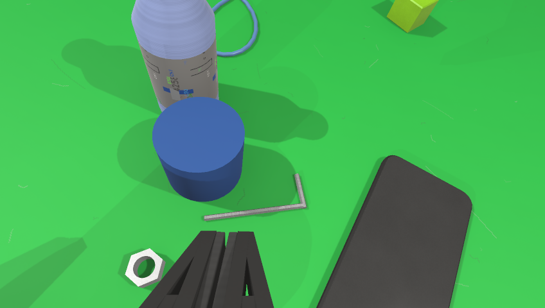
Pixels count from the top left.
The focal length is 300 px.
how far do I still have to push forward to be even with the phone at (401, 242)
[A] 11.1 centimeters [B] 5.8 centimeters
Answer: A
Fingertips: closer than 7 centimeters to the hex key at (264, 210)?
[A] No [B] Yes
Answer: A
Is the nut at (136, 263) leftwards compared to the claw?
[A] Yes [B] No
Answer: A
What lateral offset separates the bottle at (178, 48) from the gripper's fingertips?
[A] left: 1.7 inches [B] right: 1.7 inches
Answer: A
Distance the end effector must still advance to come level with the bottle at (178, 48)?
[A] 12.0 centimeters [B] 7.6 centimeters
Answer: A
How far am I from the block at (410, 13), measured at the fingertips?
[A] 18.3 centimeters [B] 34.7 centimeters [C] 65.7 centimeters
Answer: B
